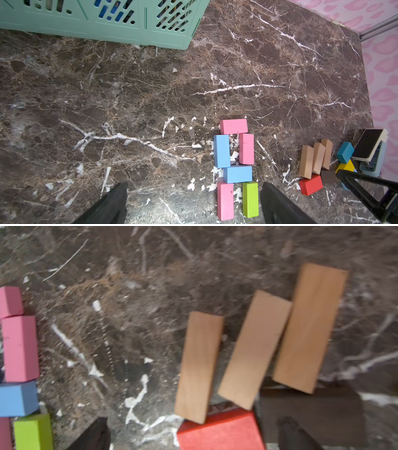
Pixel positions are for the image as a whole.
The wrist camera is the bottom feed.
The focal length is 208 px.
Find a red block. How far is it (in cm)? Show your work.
Pixel: (219, 442)
Edges: (179, 447), (259, 430)
Span in the image = sqrt((259 - 179)**2 + (447 - 430)**2) = 82 px
True span ~ 6.0 cm
Depth = focal length * true span / span in the image = 208 * 6.0 / 82 = 15.2 cm
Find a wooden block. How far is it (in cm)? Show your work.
Pixel: (199, 366)
Edges: (190, 420), (207, 313)
Span in the image = sqrt((207 - 190)**2 + (420 - 313)**2) = 108 px
True span ~ 7.6 cm
Depth = focal length * true span / span in the image = 208 * 7.6 / 108 = 14.6 cm
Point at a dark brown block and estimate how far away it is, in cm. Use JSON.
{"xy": [324, 418], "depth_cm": 12.9}
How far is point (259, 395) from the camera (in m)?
0.154
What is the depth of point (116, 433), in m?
0.191
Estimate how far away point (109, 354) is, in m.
0.192
